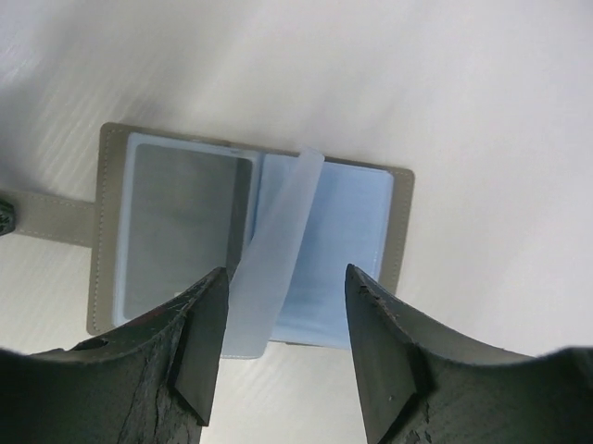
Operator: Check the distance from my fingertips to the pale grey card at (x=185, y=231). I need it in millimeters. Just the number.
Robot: 61
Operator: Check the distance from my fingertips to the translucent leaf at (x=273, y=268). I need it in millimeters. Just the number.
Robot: 31
